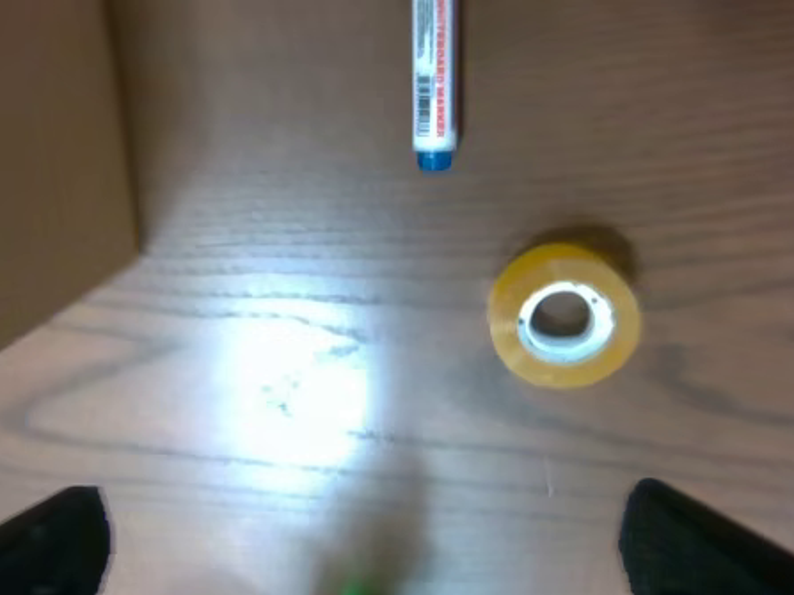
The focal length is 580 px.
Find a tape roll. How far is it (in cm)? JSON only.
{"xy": [556, 361], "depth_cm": 22.9}
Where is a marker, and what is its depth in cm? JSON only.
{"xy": [443, 41], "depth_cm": 18.7}
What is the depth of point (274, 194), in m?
0.230
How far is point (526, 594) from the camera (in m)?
0.299
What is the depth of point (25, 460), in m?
0.303
